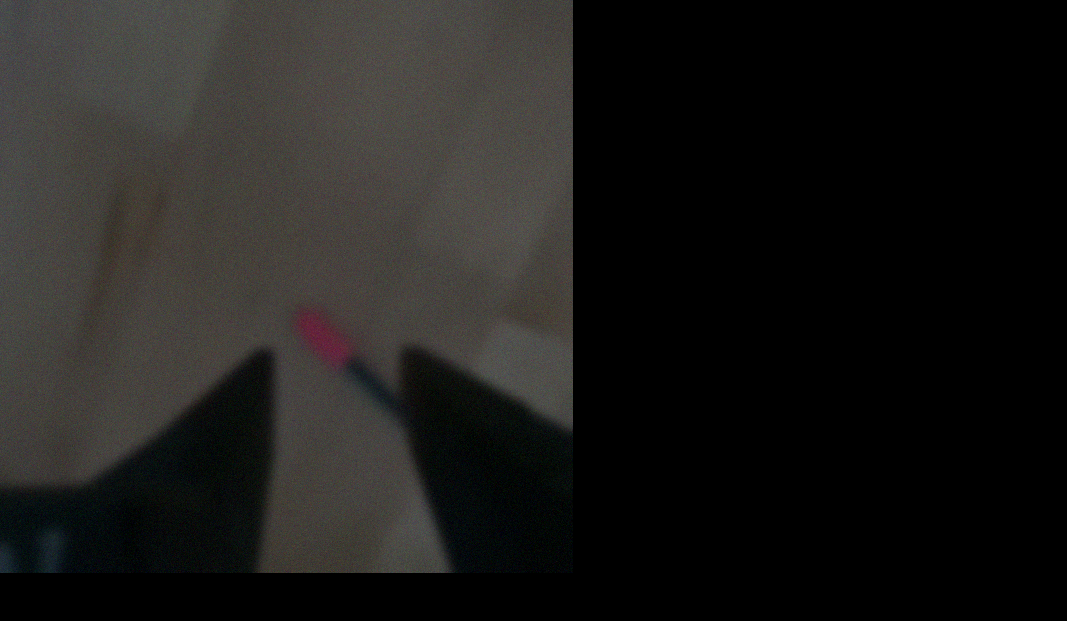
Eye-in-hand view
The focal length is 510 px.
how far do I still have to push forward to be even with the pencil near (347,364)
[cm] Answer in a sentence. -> The forward distance from the fingertips along the gripper's axis to the pencil near (347,364) is 8.8 cm.
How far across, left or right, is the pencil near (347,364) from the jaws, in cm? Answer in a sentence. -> The sideways correction needed to align the end effector with the pencil near (347,364) is 1.1 cm right.
